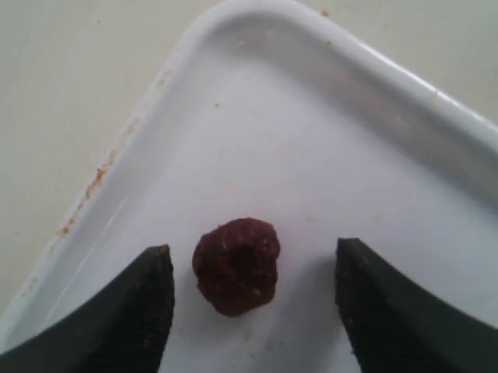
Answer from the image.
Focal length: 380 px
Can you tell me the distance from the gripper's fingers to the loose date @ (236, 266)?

Around 7 mm, I'd say.

